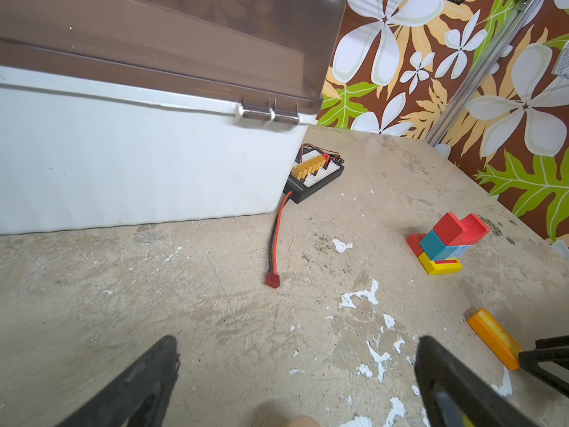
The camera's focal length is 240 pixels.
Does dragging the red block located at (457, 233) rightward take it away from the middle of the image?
yes
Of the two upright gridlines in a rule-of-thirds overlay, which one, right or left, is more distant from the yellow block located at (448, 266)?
left
